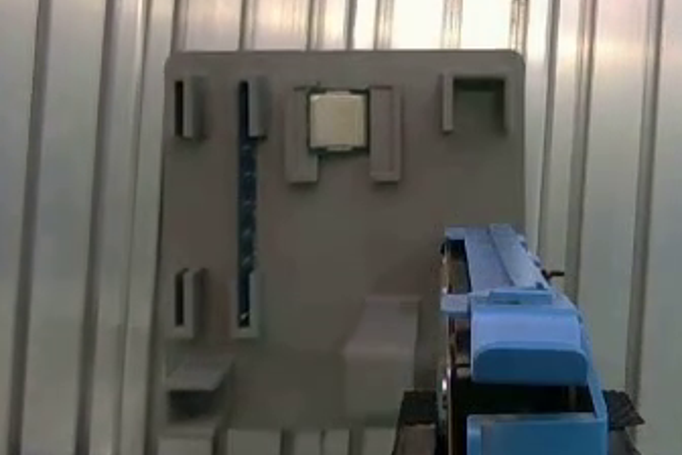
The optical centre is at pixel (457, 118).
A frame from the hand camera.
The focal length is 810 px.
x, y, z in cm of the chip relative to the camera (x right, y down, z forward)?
(-6.8, -0.1, 45.6)
